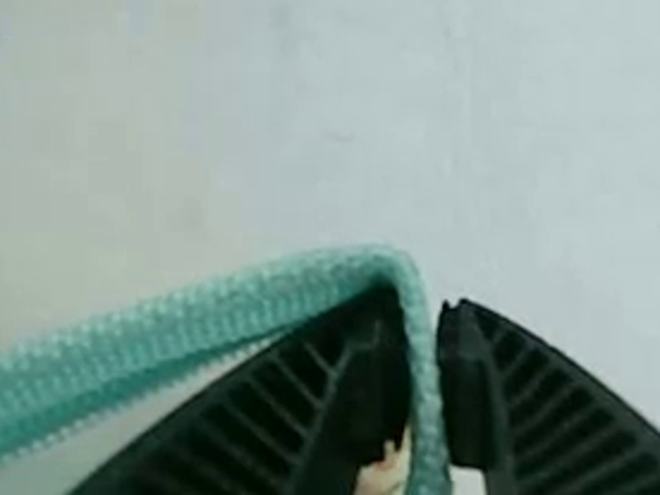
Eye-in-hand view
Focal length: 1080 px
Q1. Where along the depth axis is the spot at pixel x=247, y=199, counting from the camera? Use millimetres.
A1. ~307 mm

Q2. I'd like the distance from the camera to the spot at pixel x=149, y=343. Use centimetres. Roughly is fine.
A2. ~14 cm

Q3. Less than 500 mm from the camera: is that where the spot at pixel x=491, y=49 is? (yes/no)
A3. Yes

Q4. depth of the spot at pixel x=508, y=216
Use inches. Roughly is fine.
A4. ~12 in

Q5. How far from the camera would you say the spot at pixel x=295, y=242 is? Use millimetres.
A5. ~304 mm

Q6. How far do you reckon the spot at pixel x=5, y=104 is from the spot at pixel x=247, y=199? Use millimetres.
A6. ~74 mm

